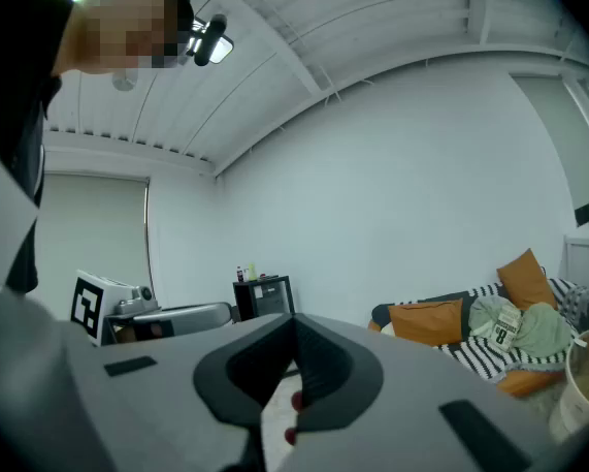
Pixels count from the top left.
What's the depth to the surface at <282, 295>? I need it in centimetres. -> 143 centimetres
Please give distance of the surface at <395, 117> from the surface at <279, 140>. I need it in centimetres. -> 129 centimetres
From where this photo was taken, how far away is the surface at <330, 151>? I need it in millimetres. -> 1394 millimetres
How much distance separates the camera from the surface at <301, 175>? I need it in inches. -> 62 inches
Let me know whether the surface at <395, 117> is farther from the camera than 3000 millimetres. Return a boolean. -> false
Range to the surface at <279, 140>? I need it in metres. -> 1.74 metres
